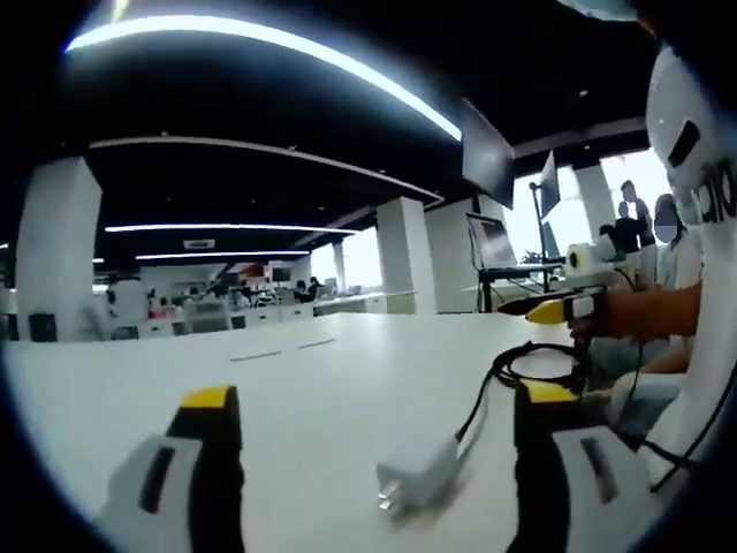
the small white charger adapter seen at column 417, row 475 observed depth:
0.10m.
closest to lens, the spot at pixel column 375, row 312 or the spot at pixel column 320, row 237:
The spot at pixel column 375, row 312.
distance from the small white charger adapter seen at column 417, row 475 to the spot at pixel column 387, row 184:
4.64m.
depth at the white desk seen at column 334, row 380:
0.35m.
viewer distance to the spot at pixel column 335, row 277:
6.18m.
